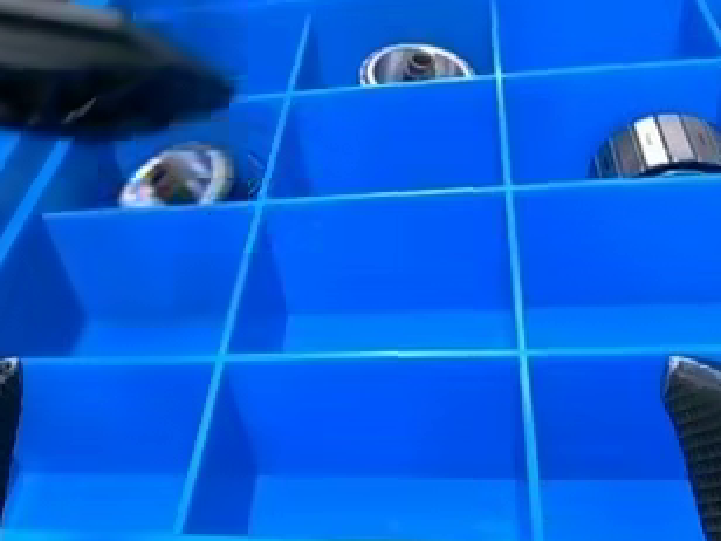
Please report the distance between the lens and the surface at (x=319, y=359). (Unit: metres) Somewhere near 0.175 m.
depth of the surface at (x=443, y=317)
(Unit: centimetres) The depth is 22.1 cm.
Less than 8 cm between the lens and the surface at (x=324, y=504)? No
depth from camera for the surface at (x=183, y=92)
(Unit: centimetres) 19.8 cm or so.
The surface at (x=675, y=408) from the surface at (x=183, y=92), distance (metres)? Best guess: 0.129 m.
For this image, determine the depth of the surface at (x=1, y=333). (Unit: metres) The camera is 0.190 m from the surface at (x=1, y=333).
